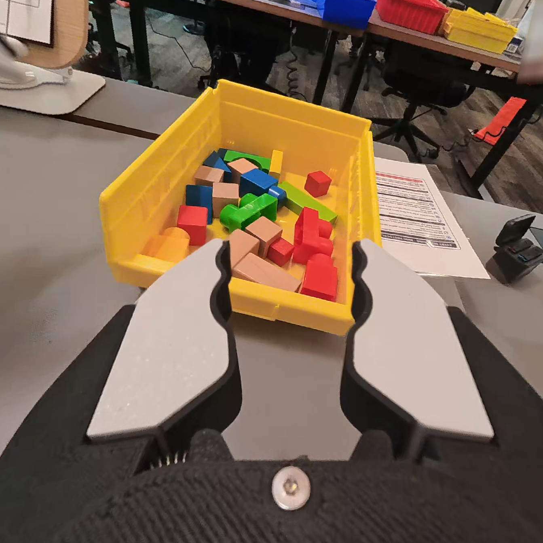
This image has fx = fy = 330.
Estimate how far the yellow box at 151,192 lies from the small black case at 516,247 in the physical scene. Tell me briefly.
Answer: Estimated: 53.9cm.
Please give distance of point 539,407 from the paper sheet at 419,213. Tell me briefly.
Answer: Around 46.5cm, point to point.
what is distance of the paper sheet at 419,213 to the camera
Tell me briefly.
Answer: Estimated at 47.8cm.
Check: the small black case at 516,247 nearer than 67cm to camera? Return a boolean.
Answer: True
